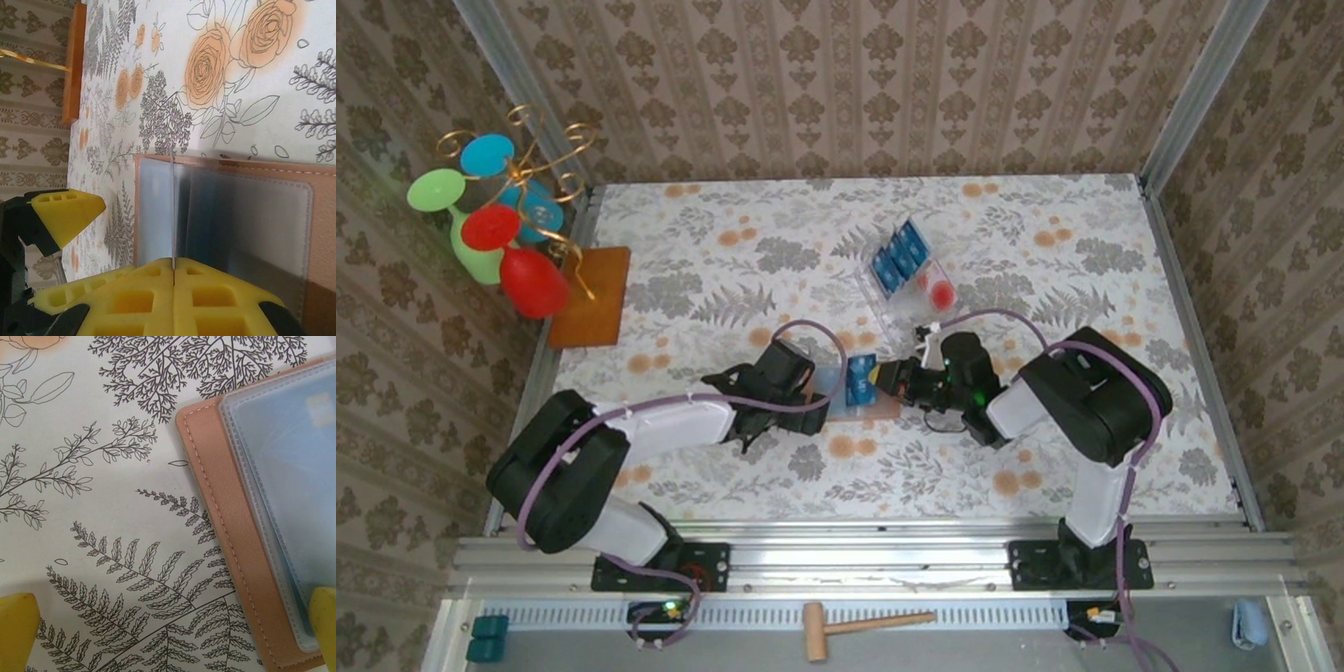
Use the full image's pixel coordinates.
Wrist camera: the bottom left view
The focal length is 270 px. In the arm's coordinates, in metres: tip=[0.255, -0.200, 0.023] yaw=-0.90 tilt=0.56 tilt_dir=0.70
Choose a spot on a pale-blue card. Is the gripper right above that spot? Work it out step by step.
Pale-blue card: at (323, 477)
Spot straight below the gripper: (173, 597)
Gap right in the picture ≈ 0.057 m
Gap up in the picture ≈ 0.045 m
Picture right, in the arm's axes = (cos(yaw), sin(yaw)) = (cos(-0.90), sin(-0.90)) = (0.622, -0.783)
Picture up, in the arm's axes = (-sin(yaw), cos(yaw)) = (0.783, 0.622)
Move = gap right · picture right + gap up · picture up = 0.057 · (0.622, -0.783) + 0.045 · (0.783, 0.622) = (0.071, -0.017) m
Target = tip + move = (0.255, -0.200) + (0.071, -0.017) = (0.326, -0.217) m
Distance to move = √(0.071² + (-0.017)²) = 0.073 m
Lined up (within 0.02 m)? 0.073 ≥ 0.02, so no
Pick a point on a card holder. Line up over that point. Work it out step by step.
Card holder: at (224, 545)
Spot straight below the gripper: (173, 597)
Gap right in the picture ≈ 0.020 m
Gap up in the picture ≈ 0.020 m
Picture right, in the arm's axes = (cos(yaw), sin(yaw)) = (cos(-0.90), sin(-0.90)) = (0.622, -0.783)
Picture up, in the arm's axes = (-sin(yaw), cos(yaw)) = (0.783, 0.622)
Move = gap right · picture right + gap up · picture up = 0.020 · (0.622, -0.783) + 0.020 · (0.783, 0.622) = (0.028, -0.003) m
Target = tip + move = (0.255, -0.200) + (0.028, -0.003) = (0.283, -0.203) m
Distance to move = √(0.028² + (-0.003)²) = 0.028 m
Lined up to begin with (within 0.02 m)? 0.028 ≥ 0.02, so no
